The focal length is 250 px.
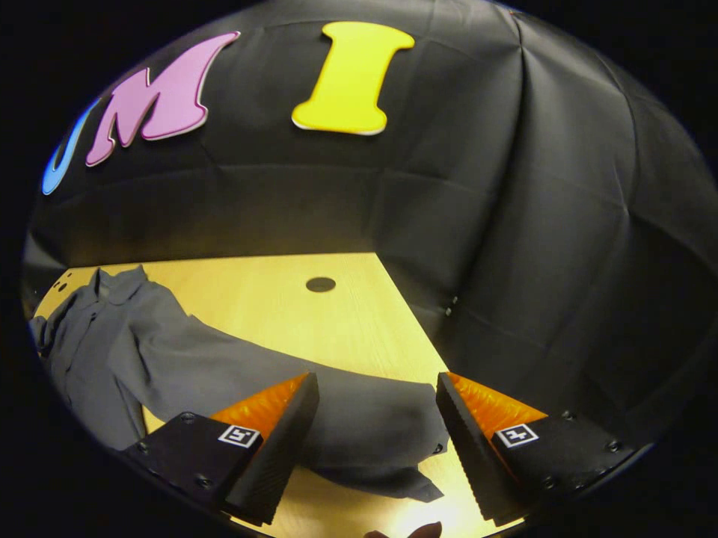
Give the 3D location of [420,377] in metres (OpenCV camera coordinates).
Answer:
(0.070, 0.144, 0.247)

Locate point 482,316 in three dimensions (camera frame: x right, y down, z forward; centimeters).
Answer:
(27.1, 11.8, 46.7)

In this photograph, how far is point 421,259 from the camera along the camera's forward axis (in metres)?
0.53

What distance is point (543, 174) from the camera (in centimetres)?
31.8

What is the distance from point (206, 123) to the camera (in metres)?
0.27

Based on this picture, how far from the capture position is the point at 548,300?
0.36 m

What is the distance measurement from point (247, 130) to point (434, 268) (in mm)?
508

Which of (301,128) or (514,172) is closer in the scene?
(301,128)

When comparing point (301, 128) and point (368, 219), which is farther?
point (368, 219)

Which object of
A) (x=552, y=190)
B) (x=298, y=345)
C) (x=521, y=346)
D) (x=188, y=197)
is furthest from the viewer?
(x=521, y=346)

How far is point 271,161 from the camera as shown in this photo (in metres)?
0.36

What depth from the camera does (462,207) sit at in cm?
46.0

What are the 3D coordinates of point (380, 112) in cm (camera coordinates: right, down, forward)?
(3.1, -30.6, 32.9)

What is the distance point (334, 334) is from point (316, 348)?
0.04 metres

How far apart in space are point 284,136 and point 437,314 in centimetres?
57.9

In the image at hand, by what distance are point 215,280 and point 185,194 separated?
202 mm

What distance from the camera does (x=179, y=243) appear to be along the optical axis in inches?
16.40

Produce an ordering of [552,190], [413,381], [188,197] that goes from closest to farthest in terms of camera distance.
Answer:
1. [413,381]
2. [552,190]
3. [188,197]

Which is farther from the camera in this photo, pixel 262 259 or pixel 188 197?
pixel 262 259

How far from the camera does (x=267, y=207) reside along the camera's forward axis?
1.378 ft

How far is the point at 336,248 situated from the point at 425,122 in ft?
1.15

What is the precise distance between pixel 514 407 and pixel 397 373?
7.35 inches

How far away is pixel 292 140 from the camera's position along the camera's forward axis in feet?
1.12
